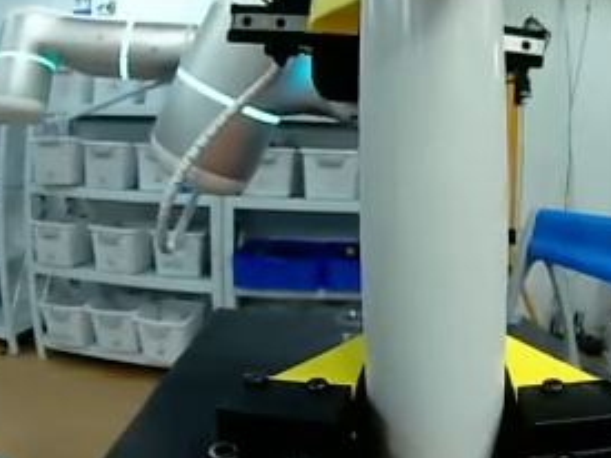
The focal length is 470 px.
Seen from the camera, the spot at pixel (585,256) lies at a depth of 45 centimetres.
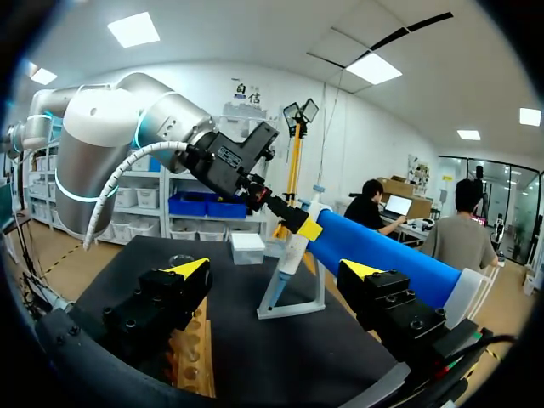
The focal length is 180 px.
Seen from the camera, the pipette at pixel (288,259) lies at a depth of 26 centimetres.
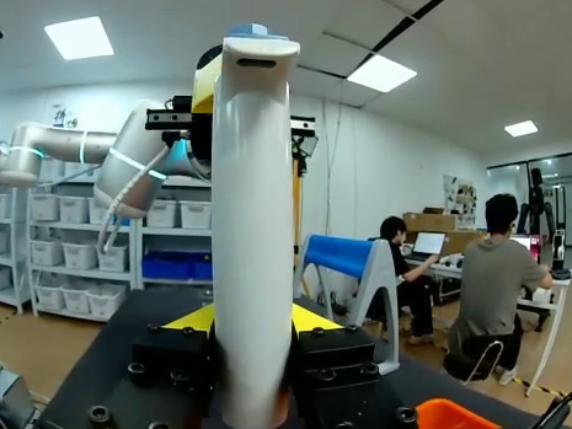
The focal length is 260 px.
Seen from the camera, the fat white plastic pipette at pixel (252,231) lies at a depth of 7 centimetres.
